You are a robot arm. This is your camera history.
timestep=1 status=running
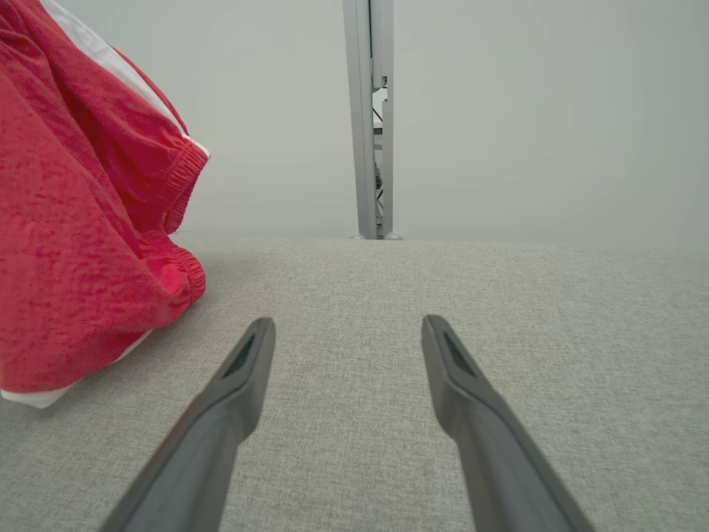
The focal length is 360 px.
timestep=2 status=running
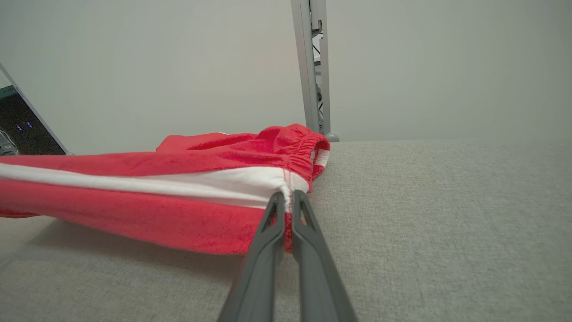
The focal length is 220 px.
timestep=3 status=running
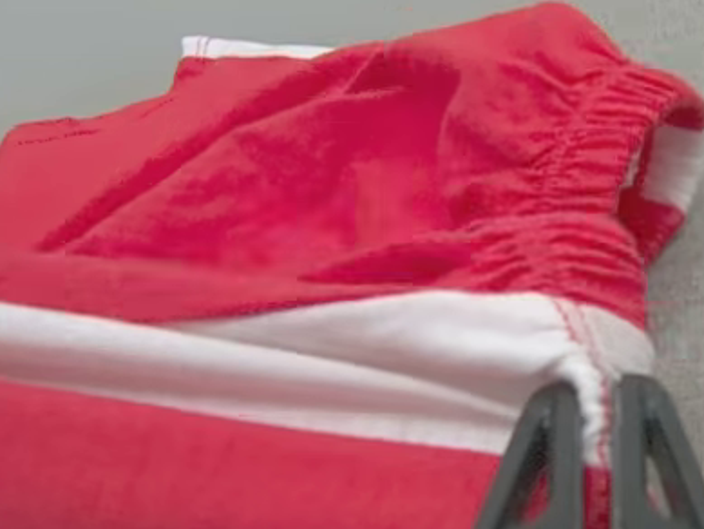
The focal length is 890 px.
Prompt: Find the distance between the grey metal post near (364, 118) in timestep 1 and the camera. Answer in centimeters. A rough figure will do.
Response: Around 63 centimetres.

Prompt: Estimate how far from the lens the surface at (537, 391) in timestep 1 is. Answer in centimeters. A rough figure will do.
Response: Around 21 centimetres.

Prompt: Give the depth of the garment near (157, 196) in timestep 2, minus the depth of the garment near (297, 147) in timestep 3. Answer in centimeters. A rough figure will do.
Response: -11 centimetres.

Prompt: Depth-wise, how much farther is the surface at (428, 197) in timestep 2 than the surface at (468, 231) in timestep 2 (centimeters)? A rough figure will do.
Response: Around 4 centimetres.

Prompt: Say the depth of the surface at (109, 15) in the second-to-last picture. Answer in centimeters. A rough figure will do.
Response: Around 53 centimetres.

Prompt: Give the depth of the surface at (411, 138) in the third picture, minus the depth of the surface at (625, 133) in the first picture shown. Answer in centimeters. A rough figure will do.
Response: -33 centimetres.

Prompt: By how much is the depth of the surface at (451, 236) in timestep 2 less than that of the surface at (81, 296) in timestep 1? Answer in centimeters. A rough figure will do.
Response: 3 centimetres.

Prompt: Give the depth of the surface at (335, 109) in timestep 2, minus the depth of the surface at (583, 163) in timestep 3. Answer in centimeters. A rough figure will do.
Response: 41 centimetres.

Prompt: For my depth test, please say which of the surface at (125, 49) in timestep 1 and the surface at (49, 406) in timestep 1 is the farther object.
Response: The surface at (125, 49) in timestep 1.

